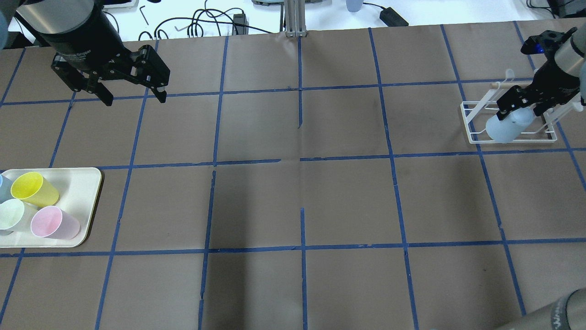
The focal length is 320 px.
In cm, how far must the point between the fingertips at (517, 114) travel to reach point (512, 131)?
4.3
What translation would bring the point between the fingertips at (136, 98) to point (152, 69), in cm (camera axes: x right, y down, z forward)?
6.2, -2.4, -7.9
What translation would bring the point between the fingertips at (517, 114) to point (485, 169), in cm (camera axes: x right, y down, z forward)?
-2.0, 13.0, 9.4
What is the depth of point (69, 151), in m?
0.940
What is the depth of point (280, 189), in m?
0.853
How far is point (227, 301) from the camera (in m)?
0.744
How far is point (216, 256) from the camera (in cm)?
78.9
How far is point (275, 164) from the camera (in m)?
0.883
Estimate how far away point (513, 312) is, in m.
0.705
